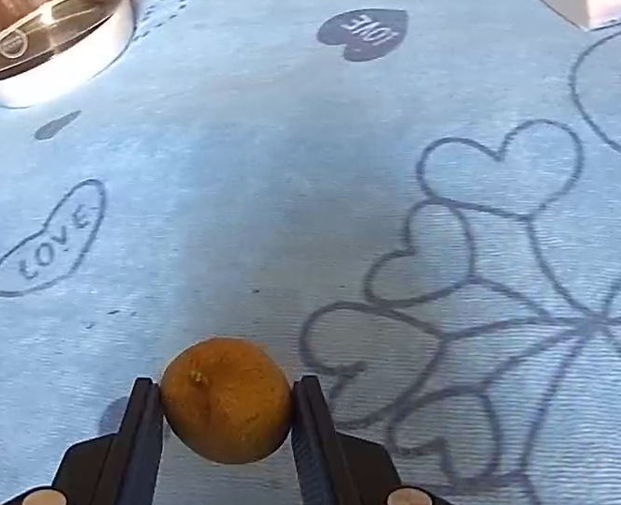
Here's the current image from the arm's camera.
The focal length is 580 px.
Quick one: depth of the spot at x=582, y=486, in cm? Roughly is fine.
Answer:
14
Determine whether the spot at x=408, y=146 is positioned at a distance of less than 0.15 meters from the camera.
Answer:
No.
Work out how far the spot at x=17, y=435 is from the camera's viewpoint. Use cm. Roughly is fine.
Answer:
19
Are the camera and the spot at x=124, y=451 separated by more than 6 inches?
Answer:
No.
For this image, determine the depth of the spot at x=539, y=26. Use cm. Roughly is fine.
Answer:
32
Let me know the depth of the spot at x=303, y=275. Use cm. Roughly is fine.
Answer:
22
